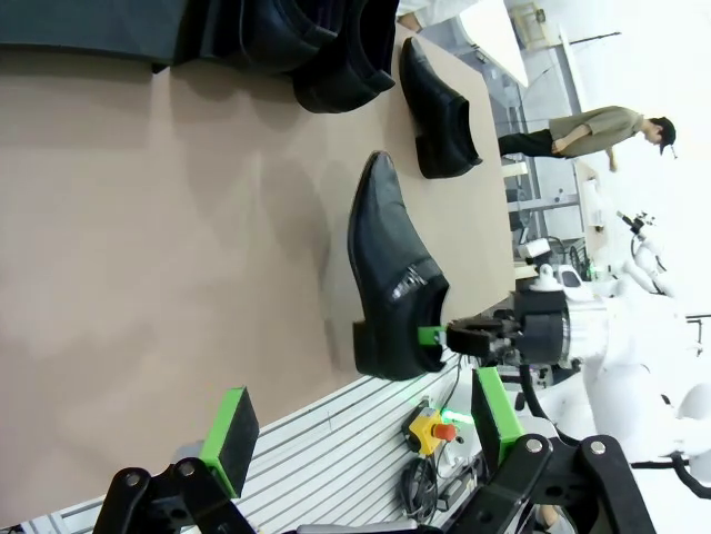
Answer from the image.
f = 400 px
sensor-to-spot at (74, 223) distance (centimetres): 28.1
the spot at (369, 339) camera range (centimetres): 46.8
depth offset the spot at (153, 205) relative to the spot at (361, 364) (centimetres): -15.8
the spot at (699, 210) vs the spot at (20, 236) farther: spot at (699, 210)
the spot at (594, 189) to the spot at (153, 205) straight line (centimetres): 269.4
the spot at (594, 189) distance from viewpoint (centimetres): 231.7
